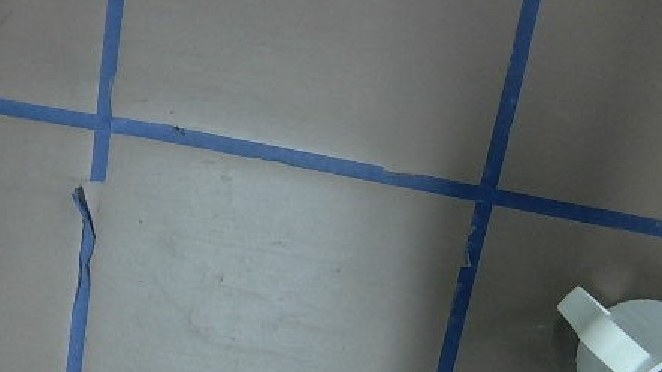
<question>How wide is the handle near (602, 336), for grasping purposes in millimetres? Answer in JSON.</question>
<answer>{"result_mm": 19}</answer>
